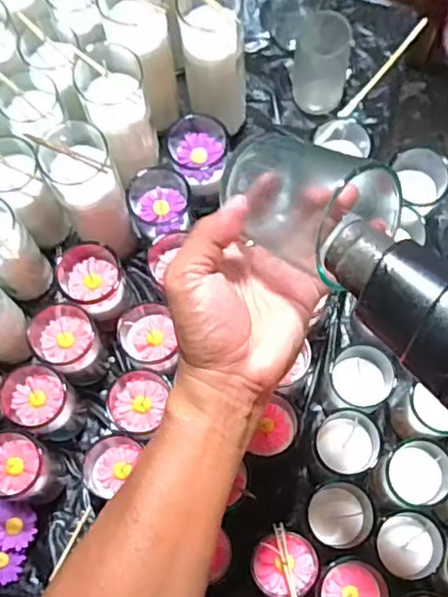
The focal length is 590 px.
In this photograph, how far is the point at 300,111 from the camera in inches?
33.20

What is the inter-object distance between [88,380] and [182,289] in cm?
37.8

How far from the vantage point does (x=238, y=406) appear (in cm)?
36.4

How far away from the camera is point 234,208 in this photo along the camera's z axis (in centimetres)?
36.4

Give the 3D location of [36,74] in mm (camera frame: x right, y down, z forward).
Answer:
(-210, -236, 752)

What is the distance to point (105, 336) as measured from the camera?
721 mm

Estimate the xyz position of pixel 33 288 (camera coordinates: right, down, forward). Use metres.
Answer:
(-0.227, 0.001, 0.736)

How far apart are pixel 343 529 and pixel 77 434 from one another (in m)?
0.326

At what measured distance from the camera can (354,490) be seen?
57.4cm

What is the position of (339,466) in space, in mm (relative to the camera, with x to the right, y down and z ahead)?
(123, 181, 587)

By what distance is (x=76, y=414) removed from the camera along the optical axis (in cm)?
68.5

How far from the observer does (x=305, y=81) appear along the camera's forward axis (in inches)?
32.95

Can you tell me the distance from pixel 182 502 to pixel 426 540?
13.04 inches

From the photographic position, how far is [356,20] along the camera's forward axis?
87.4 cm

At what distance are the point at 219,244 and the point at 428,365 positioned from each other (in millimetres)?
141

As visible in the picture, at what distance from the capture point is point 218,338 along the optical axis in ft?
1.167
